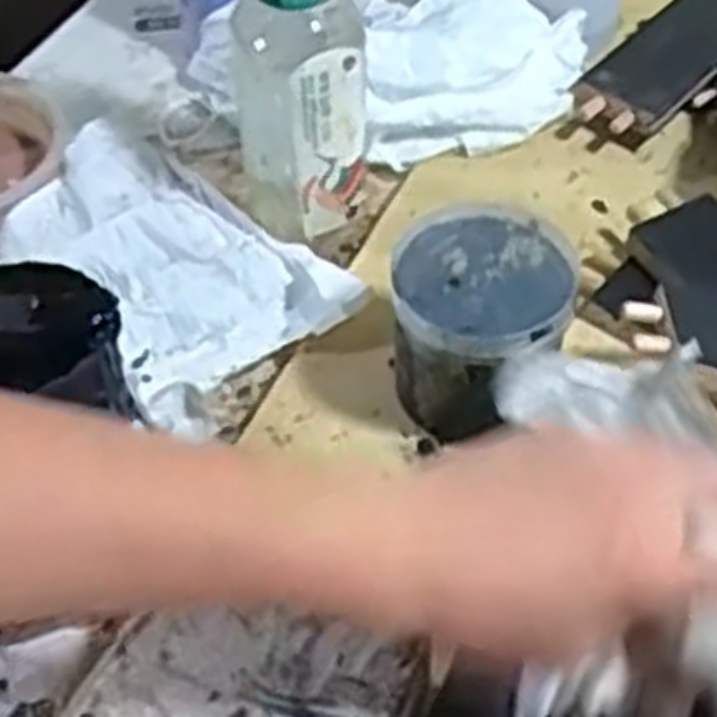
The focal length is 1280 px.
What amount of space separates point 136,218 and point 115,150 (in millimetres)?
51

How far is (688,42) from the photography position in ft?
2.52

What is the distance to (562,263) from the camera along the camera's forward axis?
0.57 meters

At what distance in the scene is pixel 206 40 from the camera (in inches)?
30.25

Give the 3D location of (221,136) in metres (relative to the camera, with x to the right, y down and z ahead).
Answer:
(-0.079, -0.129, 0.751)

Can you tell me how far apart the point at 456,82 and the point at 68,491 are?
45.4 cm

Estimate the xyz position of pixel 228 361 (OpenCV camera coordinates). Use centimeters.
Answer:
(-6.5, 0.1, 64.9)

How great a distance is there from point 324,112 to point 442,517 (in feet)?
1.01

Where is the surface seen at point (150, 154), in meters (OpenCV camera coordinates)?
(-0.118, -0.117, 0.743)

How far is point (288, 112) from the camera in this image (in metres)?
0.63

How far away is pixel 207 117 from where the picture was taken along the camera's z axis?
774mm

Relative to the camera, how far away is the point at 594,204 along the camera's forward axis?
71.9cm

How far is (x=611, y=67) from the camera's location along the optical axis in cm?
77.0

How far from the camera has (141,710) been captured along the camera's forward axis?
1.453 ft

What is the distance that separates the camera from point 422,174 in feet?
2.36

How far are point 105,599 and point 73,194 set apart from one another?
0.38 metres
